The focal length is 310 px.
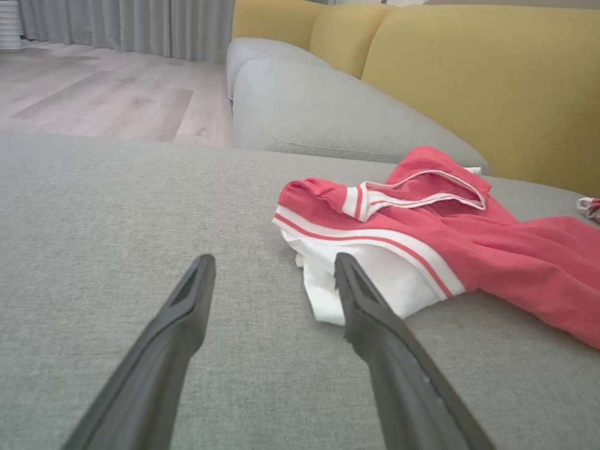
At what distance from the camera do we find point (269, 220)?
0.843 feet

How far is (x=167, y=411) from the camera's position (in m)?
0.061

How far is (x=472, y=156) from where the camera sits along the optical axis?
73.2cm

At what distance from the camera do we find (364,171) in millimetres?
403

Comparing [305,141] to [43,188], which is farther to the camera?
[305,141]

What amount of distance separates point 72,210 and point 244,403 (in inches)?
7.73

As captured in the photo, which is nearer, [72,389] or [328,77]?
[72,389]

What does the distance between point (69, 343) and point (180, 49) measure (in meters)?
3.723

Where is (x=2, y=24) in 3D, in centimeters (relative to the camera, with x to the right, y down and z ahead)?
(-226.6, -155.0, 208.5)

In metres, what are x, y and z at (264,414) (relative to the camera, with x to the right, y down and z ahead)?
(-0.017, 0.090, 0.139)

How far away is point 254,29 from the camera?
95.12 inches

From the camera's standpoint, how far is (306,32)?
2.483 m

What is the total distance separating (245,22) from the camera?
2.384m

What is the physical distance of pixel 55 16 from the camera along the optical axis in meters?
2.733

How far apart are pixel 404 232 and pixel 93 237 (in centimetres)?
21.5

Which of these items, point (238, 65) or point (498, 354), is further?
point (238, 65)

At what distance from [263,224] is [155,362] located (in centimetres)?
19.2

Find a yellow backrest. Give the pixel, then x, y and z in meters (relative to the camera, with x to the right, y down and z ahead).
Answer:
(498, 82), at (0.492, -0.355, 0.798)
